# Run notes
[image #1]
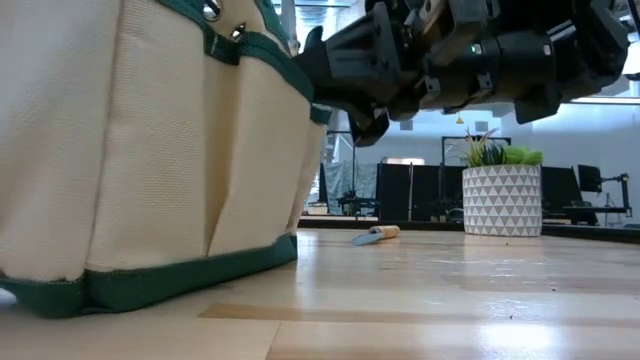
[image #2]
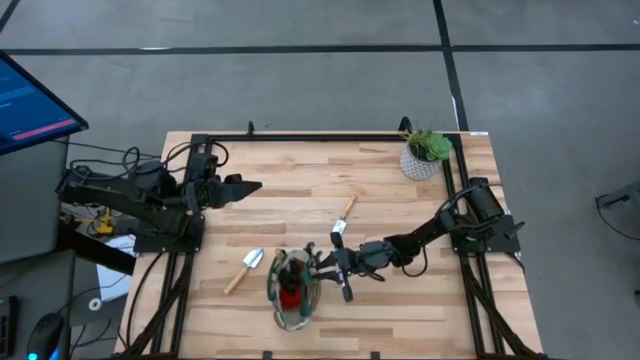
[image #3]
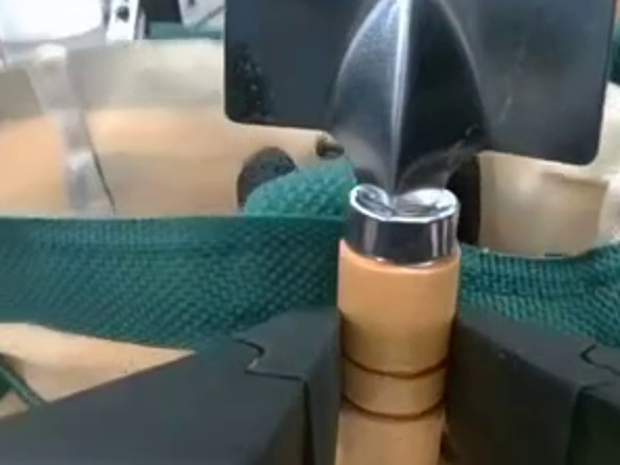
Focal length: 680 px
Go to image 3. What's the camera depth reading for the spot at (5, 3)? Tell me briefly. The camera is 383.4 centimetres from the spot at (5, 3).
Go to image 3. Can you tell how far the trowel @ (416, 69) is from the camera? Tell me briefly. Approximately 8.5 centimetres.
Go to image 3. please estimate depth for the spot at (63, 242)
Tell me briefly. The depth is 10.9 centimetres.
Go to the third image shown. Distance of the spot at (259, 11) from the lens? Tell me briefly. About 9.5 centimetres.
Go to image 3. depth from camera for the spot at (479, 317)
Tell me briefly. The camera is 8.9 centimetres from the spot at (479, 317).
